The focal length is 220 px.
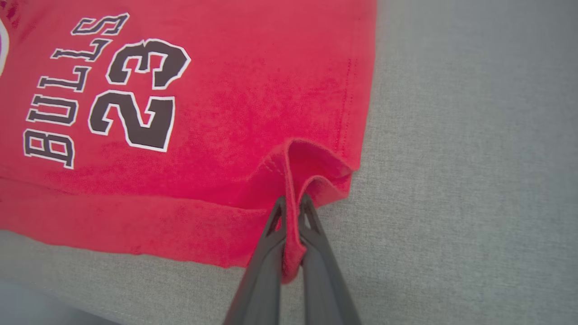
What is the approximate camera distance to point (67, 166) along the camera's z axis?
0.17 meters

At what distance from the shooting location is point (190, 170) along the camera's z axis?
160mm

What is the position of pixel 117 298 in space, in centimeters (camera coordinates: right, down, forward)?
(-12.8, 8.7, 16.2)

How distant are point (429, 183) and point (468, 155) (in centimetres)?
3.4

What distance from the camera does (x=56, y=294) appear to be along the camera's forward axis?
0.17 meters

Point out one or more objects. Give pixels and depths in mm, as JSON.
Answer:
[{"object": "red cloth", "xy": [249, 90], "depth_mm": 167}]

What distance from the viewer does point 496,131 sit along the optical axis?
0.485 ft

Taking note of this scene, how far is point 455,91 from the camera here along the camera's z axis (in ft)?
0.51

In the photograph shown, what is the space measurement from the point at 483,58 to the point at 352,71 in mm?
100

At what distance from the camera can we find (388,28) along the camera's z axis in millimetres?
173

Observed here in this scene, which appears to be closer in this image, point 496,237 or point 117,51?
point 496,237

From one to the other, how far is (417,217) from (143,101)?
219 mm

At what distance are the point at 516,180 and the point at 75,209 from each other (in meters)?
0.32

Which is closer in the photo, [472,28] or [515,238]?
[515,238]

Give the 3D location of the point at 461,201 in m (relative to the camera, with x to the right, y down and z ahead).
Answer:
(0.111, 0.013, 0.141)

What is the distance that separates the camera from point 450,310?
0.13 metres

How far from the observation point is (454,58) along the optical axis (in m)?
0.16

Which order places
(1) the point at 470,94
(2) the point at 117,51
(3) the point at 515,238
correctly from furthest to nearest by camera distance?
(2) the point at 117,51 > (1) the point at 470,94 > (3) the point at 515,238
